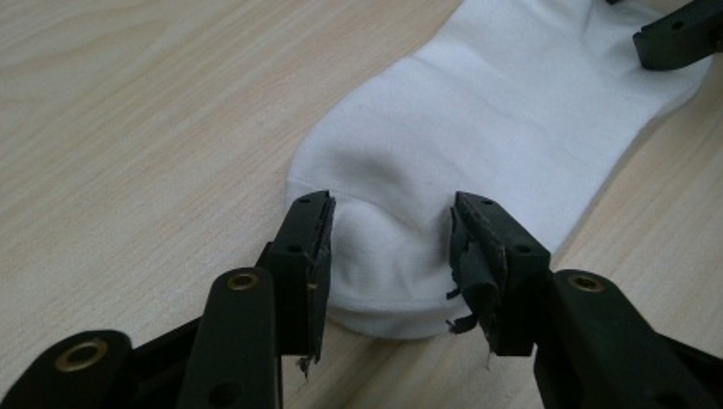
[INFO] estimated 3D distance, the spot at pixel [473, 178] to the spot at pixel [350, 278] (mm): 49
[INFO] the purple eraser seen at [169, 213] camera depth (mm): purple eraser not visible
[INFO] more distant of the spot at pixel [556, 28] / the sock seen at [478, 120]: spot at pixel [556, 28]
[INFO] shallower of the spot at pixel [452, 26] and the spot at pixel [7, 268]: spot at pixel [7, 268]
